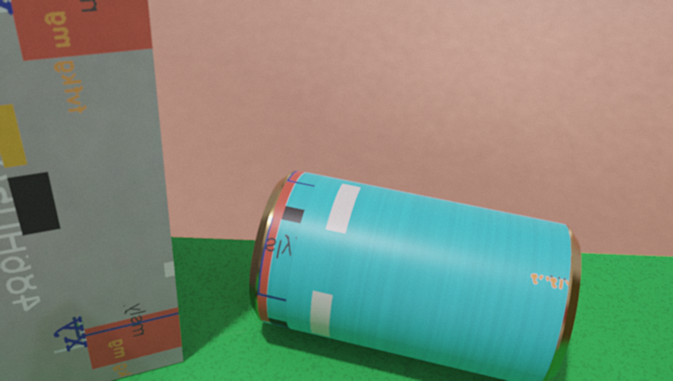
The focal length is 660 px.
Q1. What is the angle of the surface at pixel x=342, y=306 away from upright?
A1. 10°.

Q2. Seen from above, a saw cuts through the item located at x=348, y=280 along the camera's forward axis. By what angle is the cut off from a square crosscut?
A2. 14°.

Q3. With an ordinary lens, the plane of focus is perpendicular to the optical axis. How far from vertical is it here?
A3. 36°.

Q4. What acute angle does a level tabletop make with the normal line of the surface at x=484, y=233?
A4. 82°.

